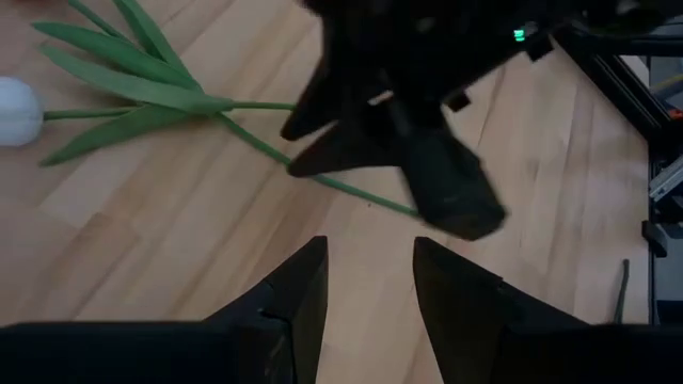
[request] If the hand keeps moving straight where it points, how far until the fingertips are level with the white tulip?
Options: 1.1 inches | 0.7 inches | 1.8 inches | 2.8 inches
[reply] 2.8 inches
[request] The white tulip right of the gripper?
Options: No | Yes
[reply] No
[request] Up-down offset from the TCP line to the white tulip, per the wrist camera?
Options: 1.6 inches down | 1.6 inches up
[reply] 1.6 inches up
